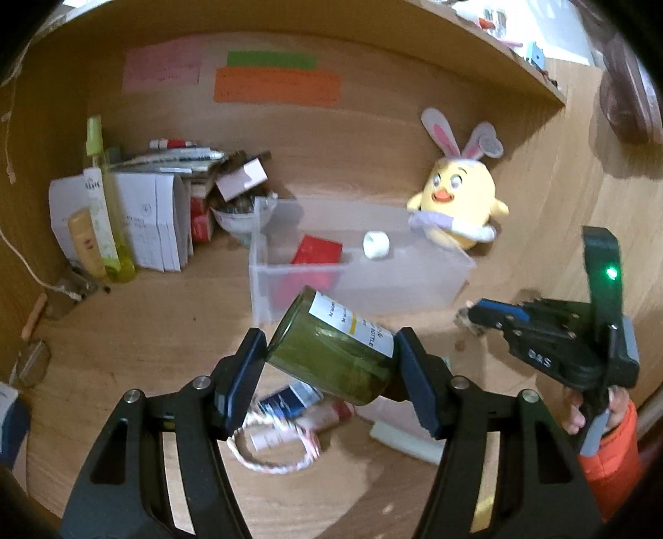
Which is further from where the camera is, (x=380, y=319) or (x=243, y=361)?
(x=380, y=319)

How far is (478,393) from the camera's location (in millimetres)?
63

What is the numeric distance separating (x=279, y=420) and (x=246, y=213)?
0.919 feet

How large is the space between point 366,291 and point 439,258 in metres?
0.153

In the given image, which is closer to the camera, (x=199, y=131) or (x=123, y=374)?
(x=123, y=374)

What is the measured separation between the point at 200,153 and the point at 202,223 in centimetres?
10.1

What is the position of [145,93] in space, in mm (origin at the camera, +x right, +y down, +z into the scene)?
(-307, -290, 258)

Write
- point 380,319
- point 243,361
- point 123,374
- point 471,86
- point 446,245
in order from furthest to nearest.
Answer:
point 471,86 → point 446,245 → point 380,319 → point 123,374 → point 243,361

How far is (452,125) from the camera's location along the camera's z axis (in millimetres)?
433

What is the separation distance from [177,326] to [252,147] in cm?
30.7

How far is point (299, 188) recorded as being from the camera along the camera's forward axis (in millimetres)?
450

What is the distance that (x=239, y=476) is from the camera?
0.427ft

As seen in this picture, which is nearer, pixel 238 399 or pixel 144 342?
pixel 238 399

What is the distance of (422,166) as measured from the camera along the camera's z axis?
1.587ft

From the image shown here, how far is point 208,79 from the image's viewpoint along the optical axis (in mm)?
288

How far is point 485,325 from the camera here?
20.7 cm

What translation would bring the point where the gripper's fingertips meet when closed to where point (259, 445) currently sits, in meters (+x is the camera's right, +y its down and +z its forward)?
(-0.052, 0.092, 0.016)

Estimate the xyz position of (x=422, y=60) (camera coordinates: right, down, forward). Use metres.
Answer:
(0.169, -0.390, 0.336)

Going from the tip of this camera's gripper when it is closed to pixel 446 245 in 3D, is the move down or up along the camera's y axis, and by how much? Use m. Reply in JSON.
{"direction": "up", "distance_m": 0.068}

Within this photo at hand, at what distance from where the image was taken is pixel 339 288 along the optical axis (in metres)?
0.249

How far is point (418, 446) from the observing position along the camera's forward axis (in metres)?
0.157

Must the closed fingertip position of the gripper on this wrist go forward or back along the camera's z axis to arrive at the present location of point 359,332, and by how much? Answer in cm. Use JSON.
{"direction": "back", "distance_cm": 2.9}

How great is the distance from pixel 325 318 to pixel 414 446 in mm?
149

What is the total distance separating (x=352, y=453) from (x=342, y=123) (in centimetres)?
46.4

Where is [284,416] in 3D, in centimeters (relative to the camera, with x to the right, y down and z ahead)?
(-3.6, 11.5, 17.3)

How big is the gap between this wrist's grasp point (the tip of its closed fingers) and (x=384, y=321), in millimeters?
172

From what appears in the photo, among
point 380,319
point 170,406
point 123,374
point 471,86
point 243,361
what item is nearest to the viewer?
point 170,406
